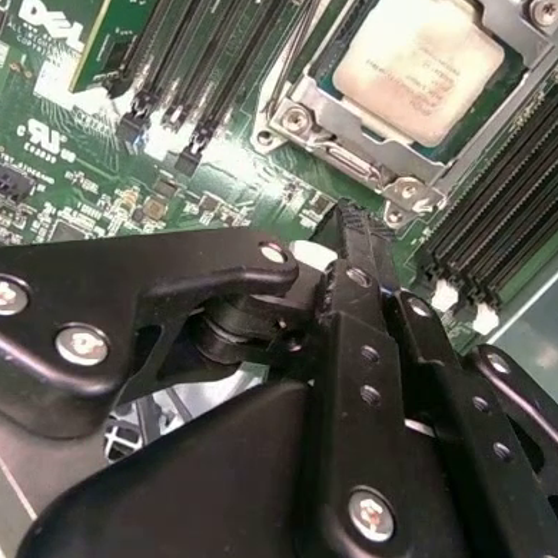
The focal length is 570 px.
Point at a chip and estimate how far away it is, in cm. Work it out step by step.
Location: (418, 63)
Endpoints: (362, 26), (473, 101)
Span in the image = √((473 - 362)² + (101 - 26)²) = 134 px
True span ≈ 4.3 cm
Depth = focal length × true span / span in the image = 570 × 4.3 / 134 = 18.3 cm
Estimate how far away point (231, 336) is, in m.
0.109
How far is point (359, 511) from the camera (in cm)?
6.2
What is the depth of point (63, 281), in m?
0.077
